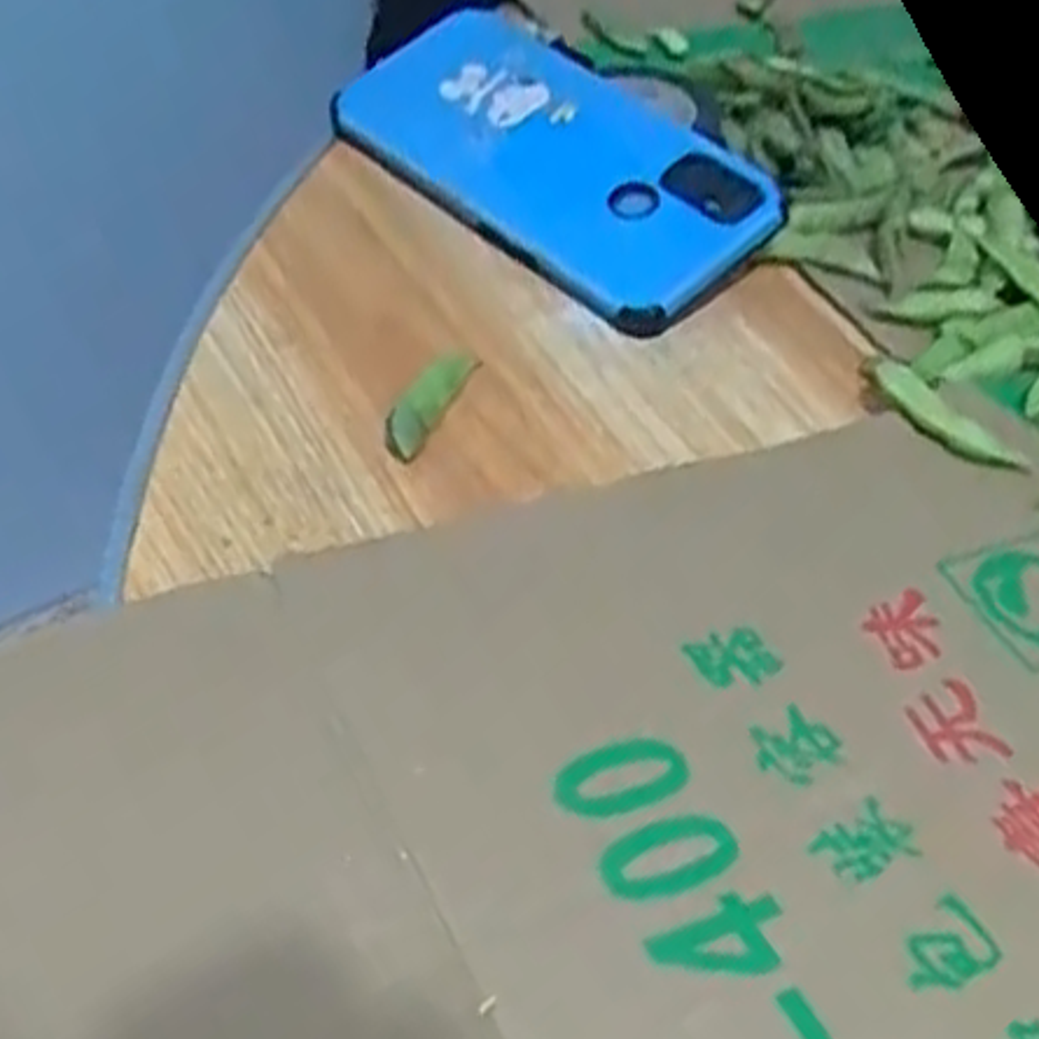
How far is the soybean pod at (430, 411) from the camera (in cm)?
44.2
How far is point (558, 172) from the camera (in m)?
0.505
